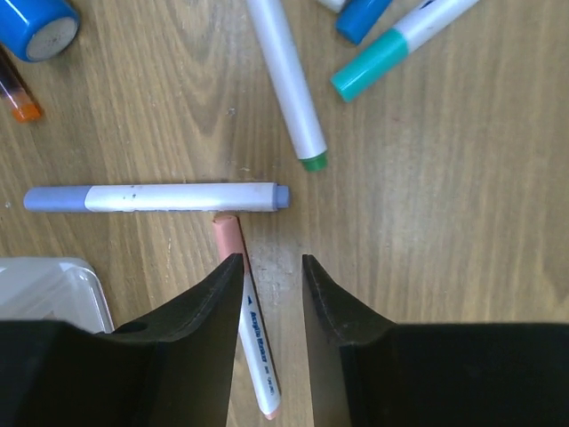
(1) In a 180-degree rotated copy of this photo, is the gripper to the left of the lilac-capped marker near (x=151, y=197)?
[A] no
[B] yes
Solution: B
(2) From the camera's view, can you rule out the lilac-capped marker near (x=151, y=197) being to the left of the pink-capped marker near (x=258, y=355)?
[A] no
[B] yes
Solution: A
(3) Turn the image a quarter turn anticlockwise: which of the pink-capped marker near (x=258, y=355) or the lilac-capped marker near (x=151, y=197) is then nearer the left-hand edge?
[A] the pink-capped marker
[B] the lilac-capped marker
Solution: B
